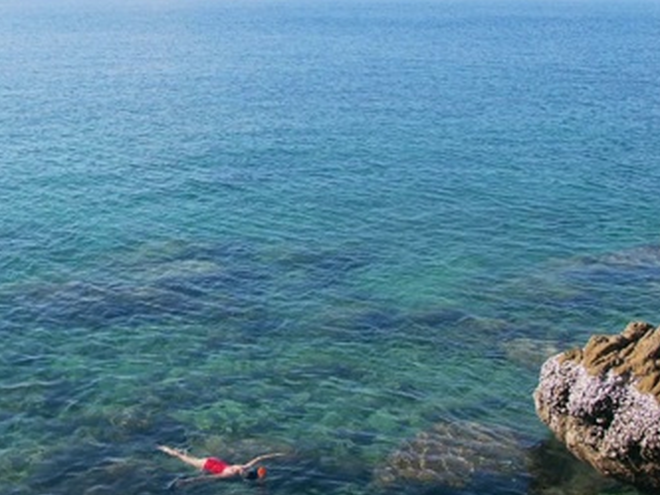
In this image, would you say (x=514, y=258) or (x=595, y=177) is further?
(x=595, y=177)

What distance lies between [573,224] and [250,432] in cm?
3061

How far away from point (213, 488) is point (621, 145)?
57797 mm

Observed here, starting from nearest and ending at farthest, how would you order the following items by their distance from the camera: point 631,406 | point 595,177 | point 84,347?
point 631,406, point 84,347, point 595,177

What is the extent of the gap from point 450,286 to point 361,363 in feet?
33.4

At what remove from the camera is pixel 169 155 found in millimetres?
74570

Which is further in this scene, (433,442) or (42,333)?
(42,333)

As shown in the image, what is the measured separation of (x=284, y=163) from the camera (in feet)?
237

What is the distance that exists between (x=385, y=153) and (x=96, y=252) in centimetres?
3067

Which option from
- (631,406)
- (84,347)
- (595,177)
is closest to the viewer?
(631,406)

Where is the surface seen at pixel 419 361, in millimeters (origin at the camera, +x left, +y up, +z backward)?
(-3710, -4753, -38975)

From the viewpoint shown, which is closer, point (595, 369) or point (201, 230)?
point (595, 369)

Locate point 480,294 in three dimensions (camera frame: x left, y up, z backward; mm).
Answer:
(-7411, -2299, -46213)

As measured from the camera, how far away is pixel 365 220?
5815 centimetres

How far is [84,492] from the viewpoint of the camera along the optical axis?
1150 inches

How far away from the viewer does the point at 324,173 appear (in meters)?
69.6

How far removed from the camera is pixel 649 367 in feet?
96.6

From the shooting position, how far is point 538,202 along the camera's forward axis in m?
61.7

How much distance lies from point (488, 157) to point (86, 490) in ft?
169

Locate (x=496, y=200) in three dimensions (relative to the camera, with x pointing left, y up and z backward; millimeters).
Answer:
(-10994, 3073, -62158)

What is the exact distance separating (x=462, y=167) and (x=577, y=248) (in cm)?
1984

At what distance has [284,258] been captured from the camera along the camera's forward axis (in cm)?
5139

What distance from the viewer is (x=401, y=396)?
35.8 metres
